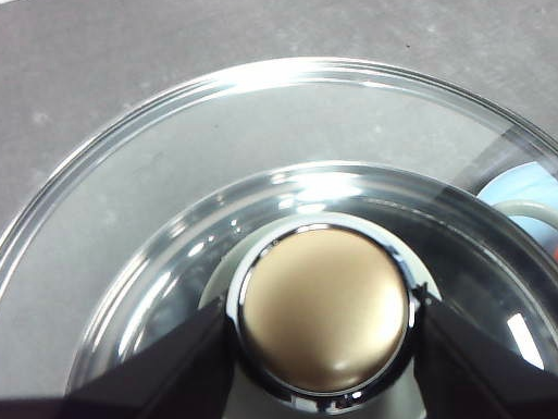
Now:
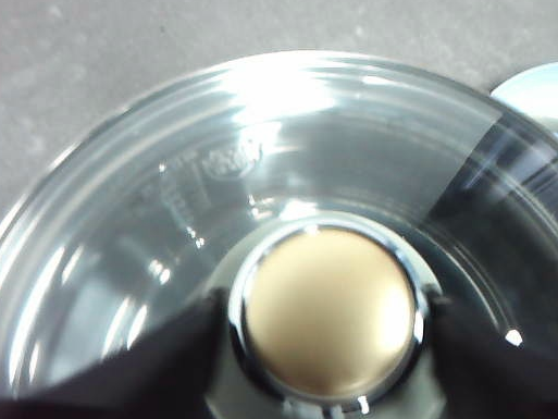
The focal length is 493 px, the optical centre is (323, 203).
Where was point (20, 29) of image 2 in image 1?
[100, 123]
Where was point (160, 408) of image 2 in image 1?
on the gripper
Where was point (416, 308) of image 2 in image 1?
moved
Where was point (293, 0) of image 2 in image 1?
[323, 103]
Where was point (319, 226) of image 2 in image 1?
moved
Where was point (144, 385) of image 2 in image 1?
on the gripper
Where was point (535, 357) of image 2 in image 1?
on the gripper
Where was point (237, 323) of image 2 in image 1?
moved
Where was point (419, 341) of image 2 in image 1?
moved
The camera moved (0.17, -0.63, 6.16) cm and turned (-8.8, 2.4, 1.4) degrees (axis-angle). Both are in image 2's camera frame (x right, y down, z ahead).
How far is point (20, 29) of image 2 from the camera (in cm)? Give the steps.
Same point in image 1: (100, 123)
Lens distortion: small
Corrected for the turn = (100, 123) rotated by (8.8, -2.4, -1.4) degrees = (63, 46)
Parallax in x = 63 − 20 = 43 px
Pixels from centre = 63 − 323 = -260 px
Depth = (focal length × move right − pixels from centre × move ahead) / parallax = (493 × 0.17 − (-260) × 6.16) / 43 = (83.81 − (-1601.6)) / 43 = 1685.41 / 43 = 39.2 cm
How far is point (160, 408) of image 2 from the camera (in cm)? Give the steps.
Same point in image 1: it moves with the camera, so can't triangulate
Estimated depth ≈ 8.9 cm
